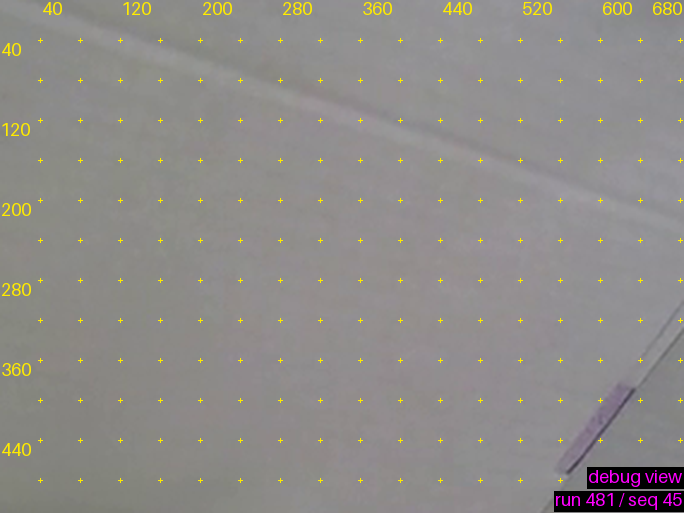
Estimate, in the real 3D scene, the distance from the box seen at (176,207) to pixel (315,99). 0.020 metres
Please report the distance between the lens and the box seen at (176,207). 0.108 metres
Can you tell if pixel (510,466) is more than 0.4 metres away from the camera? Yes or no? no
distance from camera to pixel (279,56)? 0.104 metres
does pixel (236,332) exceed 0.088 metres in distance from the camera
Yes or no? yes
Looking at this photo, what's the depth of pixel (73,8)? 0.092 metres
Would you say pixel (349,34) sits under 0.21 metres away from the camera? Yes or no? yes
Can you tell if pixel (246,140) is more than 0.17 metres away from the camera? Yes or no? no
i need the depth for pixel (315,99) 0.109 metres
